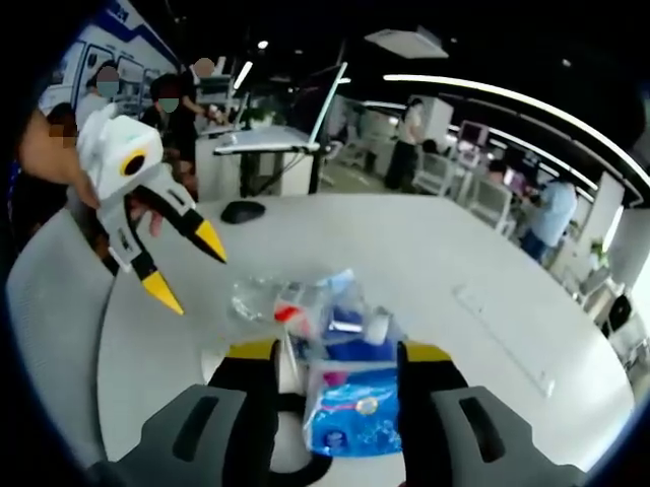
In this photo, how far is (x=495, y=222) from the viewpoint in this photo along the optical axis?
1789mm

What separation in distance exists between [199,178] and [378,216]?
1.59 m

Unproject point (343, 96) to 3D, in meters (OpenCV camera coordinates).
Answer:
(0.200, -3.599, 4.249)

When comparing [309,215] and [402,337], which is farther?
[309,215]

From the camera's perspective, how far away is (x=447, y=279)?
1.257ft

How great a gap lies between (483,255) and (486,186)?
1876mm

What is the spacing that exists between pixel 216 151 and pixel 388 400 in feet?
1.78

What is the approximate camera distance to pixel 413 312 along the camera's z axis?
0.978ft

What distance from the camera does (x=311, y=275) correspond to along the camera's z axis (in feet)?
1.08

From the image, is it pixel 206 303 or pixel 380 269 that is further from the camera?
pixel 380 269

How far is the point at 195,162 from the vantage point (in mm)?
1377

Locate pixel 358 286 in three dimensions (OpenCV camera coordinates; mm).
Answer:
(32, 56, 302)

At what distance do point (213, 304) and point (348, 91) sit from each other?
18.167 feet

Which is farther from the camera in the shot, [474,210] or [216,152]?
[474,210]

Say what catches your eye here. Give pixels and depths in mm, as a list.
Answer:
- bottle (258, 299): 270 mm
- dark mouse (242, 211): 415 mm
- blue packet (349, 420): 133 mm

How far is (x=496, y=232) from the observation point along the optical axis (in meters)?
0.71

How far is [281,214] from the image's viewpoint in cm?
47.8

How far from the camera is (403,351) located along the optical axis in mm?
92
